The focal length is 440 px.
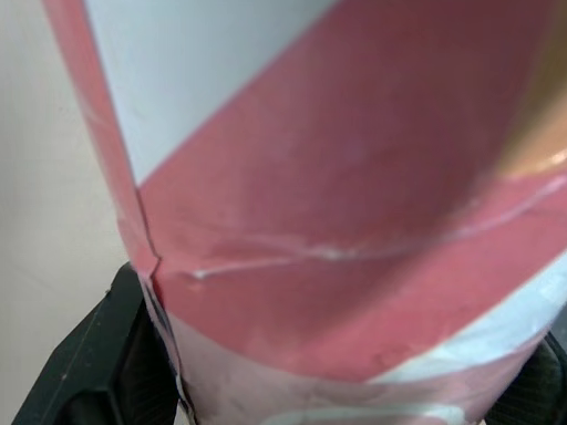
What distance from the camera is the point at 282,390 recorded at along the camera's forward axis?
2.19 inches

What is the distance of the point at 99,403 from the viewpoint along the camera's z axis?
2.38 inches

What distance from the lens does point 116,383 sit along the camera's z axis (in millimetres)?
61

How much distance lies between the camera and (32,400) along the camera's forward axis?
60 millimetres

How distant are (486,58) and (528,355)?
0.05m

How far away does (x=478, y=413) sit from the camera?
0.222 feet

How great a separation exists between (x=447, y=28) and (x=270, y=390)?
0.05 meters

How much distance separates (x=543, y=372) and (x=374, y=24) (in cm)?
5.5

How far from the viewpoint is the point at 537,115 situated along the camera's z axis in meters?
0.04

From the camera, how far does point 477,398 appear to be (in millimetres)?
61

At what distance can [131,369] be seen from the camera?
0.06 m

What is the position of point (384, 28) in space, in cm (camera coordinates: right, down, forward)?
(0.9, -1.7, 4.0)

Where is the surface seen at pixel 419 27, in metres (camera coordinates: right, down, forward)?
(0.012, -0.017, 0.040)

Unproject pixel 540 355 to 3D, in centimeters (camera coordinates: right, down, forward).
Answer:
(3.7, 2.1, 6.2)

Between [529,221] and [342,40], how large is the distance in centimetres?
3.0

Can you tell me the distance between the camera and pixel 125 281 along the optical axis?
0.07 m
